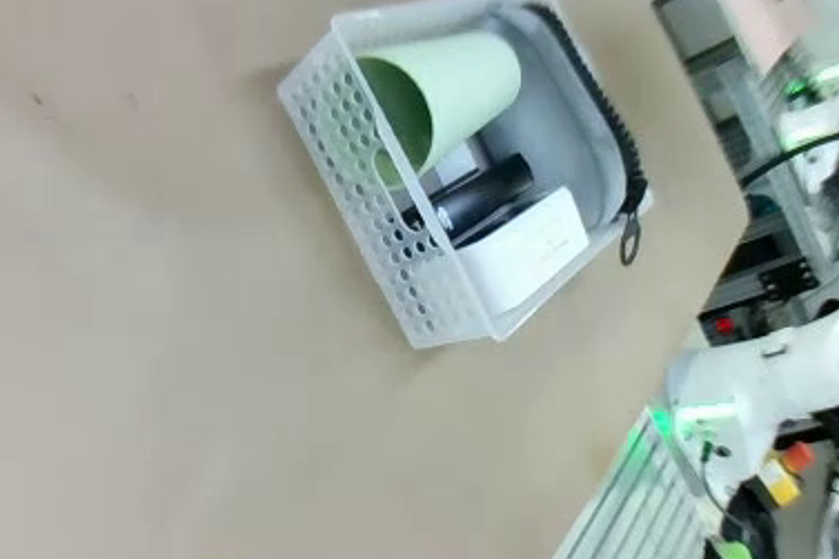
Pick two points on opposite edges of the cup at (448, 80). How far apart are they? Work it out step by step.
Real span ~ 6.8 cm
Opposite edges: (427, 41), (476, 133)
Apparent span = sqrt((476 - 427)**2 + (133 - 41)**2) = 104 px
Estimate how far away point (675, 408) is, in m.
1.02
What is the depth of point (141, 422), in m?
0.38
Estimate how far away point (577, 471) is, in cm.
62.3
